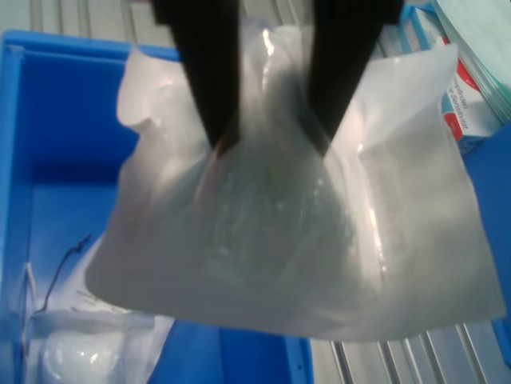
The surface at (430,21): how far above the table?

Around 6.8 cm.

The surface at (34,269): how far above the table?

Around 0.0 cm.

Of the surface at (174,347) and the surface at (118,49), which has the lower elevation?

The surface at (174,347).

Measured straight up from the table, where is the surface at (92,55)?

Around 12.1 cm.

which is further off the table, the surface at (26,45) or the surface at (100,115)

The surface at (26,45).

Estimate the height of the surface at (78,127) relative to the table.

Around 5.5 cm.

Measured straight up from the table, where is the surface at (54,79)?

Around 10.2 cm.

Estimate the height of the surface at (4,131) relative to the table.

Around 11.7 cm.

